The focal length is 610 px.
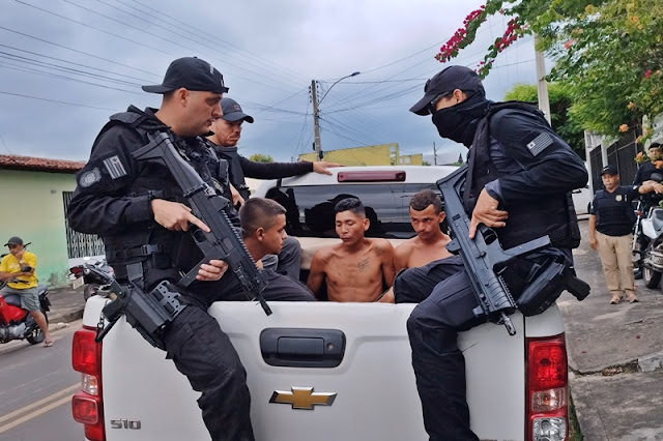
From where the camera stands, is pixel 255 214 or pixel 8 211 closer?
pixel 255 214

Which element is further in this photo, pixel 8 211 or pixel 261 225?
pixel 8 211

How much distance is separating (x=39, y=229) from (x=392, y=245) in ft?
46.1

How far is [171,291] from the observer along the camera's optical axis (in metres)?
2.31

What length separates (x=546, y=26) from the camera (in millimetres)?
5648

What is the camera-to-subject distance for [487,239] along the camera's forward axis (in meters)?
2.24

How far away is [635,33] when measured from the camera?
17.8 ft

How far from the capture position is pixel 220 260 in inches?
90.5

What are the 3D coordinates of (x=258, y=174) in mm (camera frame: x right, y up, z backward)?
(-502, 317, -4230)

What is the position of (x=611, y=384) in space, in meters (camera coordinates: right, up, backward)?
(2.21, -1.30, -4.86)

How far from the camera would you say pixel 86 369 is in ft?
7.66

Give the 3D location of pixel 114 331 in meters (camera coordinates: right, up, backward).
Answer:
(-0.81, -0.41, -2.29)

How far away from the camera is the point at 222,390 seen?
206 centimetres

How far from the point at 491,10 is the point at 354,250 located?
3.12 meters

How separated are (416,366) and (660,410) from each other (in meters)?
2.98

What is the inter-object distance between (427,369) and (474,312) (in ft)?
0.80

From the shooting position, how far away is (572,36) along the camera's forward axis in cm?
623

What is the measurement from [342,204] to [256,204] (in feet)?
2.64

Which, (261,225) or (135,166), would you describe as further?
(261,225)

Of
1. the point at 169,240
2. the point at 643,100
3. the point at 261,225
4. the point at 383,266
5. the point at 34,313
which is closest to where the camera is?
the point at 169,240

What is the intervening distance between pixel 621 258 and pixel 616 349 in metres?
2.58

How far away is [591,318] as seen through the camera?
23.9ft

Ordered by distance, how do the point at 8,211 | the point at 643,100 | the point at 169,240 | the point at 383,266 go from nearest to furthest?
the point at 169,240 < the point at 383,266 < the point at 643,100 < the point at 8,211
